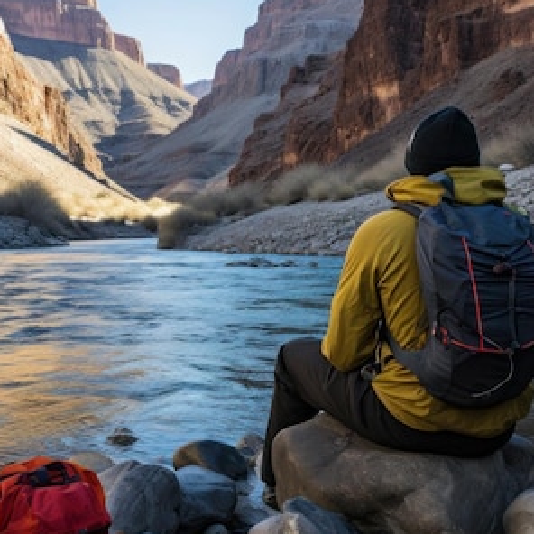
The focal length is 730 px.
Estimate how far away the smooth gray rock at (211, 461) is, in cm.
335.5
